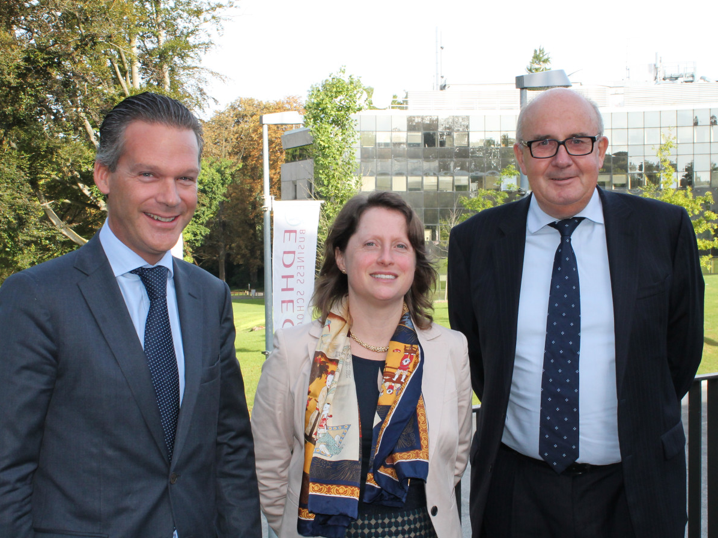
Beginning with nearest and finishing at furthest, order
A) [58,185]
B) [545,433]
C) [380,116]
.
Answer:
[545,433]
[58,185]
[380,116]

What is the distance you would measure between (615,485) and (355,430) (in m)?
1.12

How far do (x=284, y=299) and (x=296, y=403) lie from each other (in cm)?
669

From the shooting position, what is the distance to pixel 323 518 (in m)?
2.36

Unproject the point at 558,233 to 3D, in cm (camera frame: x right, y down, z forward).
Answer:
(93, -16, 280)

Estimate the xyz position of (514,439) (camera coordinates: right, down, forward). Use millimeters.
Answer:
(683, 751, 2648)

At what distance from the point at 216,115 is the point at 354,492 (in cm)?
4910

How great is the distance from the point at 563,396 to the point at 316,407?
1039 mm

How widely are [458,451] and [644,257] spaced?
1.18 m

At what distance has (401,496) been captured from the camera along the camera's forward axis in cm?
235

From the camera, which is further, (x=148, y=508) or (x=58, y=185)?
(x=58, y=185)

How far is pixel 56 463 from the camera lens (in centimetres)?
169

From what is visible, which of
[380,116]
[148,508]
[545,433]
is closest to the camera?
[148,508]

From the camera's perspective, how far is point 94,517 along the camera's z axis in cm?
169

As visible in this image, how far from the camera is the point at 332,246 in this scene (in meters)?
2.79

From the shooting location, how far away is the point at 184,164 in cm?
198

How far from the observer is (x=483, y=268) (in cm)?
287

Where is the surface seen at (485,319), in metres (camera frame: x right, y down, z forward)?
(0.58, 0.23, 2.76)

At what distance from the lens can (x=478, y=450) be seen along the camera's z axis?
2722 mm

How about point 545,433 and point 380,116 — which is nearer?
point 545,433

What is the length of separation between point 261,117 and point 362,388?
9007 millimetres

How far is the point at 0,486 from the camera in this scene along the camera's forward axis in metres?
1.59

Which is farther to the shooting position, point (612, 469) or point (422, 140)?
point (422, 140)
